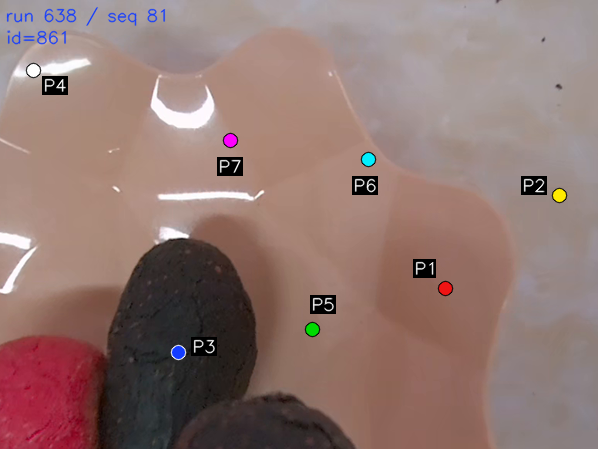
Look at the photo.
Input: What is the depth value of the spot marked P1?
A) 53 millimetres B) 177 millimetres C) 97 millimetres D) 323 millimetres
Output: B
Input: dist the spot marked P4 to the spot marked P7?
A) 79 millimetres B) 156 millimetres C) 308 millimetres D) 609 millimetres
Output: A
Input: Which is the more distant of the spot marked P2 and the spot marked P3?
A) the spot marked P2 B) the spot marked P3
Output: A
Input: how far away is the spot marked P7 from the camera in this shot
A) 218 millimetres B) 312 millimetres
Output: A
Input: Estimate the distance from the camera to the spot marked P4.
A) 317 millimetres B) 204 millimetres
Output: B
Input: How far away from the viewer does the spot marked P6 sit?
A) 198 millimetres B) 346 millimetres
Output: A
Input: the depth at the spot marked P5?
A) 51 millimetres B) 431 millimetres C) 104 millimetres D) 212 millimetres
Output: D
